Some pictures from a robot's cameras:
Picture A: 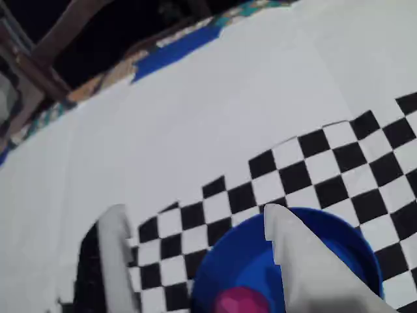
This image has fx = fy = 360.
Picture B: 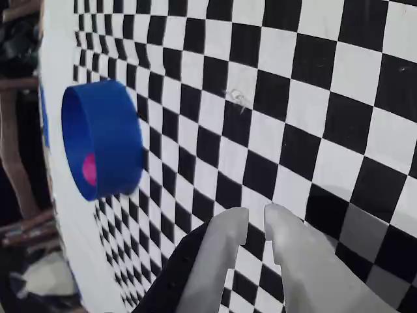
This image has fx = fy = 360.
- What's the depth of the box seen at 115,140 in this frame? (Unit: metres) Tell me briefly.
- Roughly 0.248 meters.
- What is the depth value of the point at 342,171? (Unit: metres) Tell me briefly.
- Somewhere near 0.138 meters.
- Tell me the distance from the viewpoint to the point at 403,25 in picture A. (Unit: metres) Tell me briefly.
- The point at 403,25 in picture A sits about 0.273 meters away.
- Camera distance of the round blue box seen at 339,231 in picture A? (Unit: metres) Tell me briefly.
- 0.180 meters or so.
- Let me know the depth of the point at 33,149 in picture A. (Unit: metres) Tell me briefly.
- Approximately 0.446 meters.
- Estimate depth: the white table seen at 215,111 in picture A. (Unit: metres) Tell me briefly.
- The camera is 0.309 meters from the white table seen at 215,111 in picture A.
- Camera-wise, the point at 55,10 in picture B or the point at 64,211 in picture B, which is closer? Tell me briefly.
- I'd say the point at 55,10 in picture B.
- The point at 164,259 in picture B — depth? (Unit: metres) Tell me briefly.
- The camera is 0.278 meters from the point at 164,259 in picture B.
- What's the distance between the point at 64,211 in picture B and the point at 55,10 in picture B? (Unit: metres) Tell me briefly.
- Straight line: 0.339 meters.
